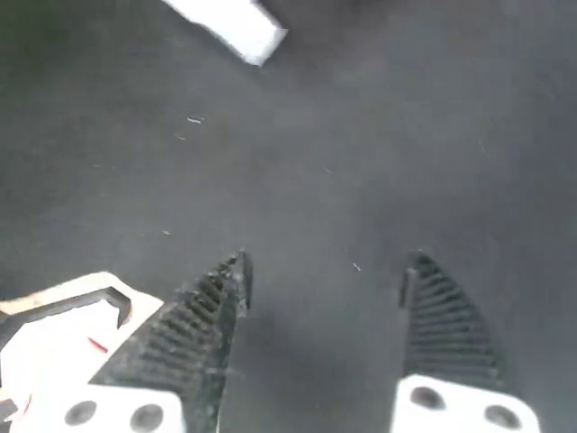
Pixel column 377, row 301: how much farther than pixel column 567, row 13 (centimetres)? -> 4.8 cm
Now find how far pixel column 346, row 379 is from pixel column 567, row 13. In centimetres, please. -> 21.0 cm
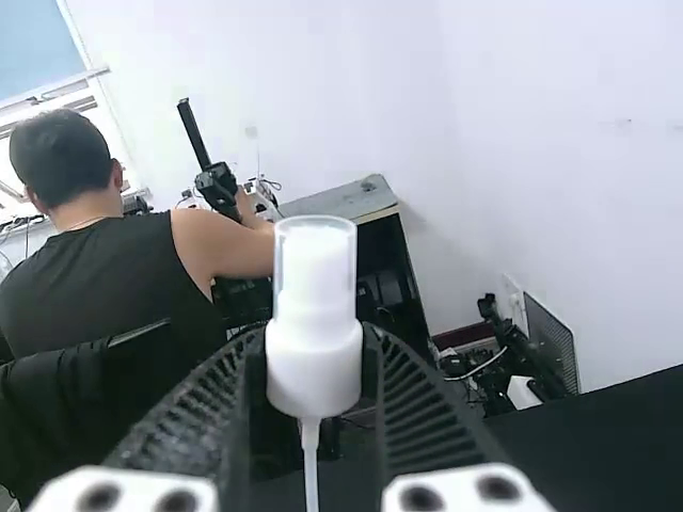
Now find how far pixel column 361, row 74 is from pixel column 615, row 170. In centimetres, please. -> 102.1 cm
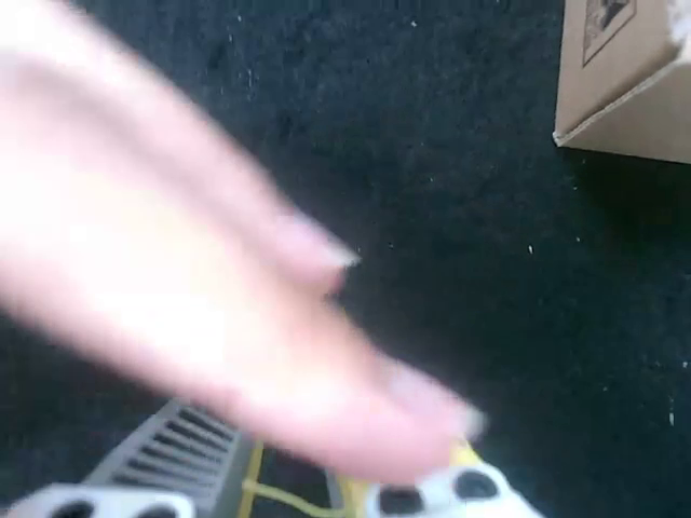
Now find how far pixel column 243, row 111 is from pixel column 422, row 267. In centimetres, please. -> 7.2 cm
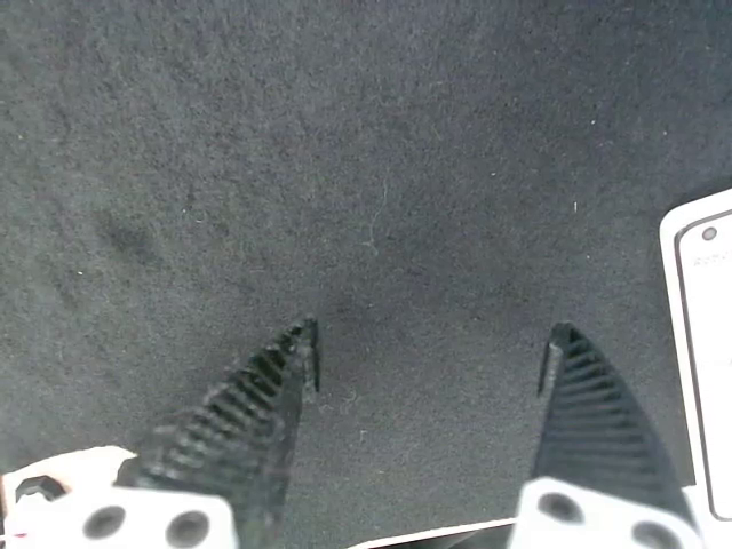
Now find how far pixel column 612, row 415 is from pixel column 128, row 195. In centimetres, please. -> 16.3 cm
